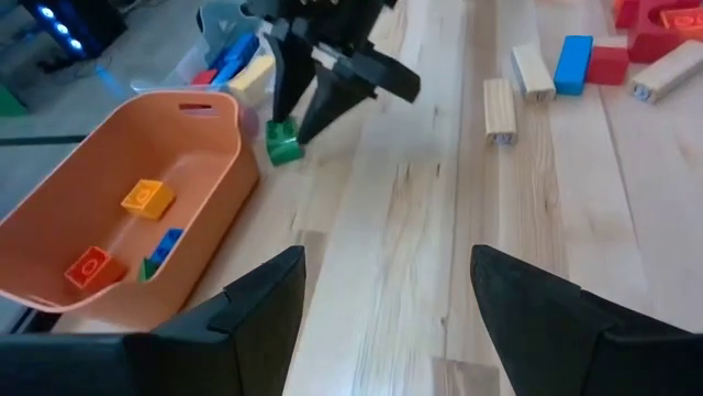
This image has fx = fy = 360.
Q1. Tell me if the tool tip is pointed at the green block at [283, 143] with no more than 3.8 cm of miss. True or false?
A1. False.

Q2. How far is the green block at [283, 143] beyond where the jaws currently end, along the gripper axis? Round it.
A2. 0.26 m.

